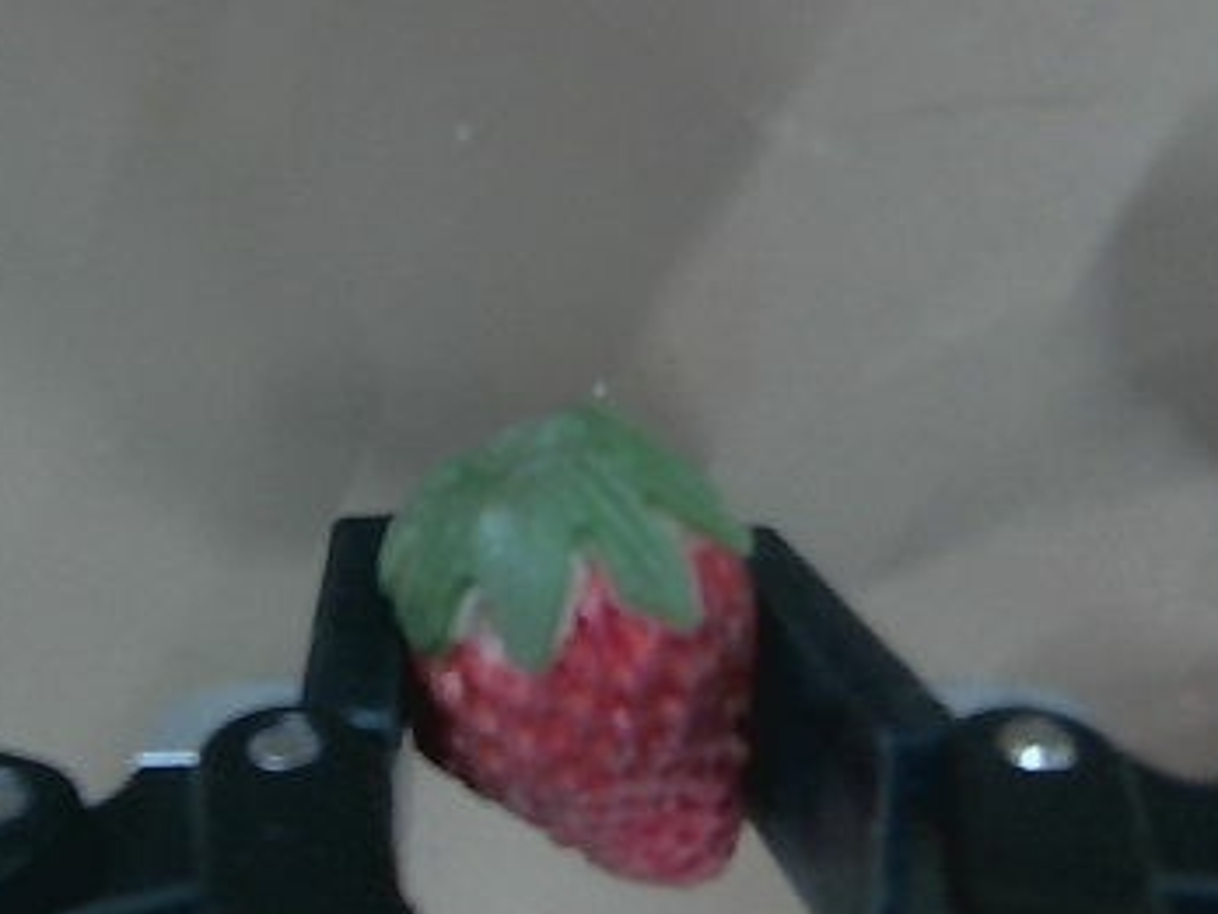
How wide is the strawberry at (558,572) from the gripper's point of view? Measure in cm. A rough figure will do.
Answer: 3 centimeters
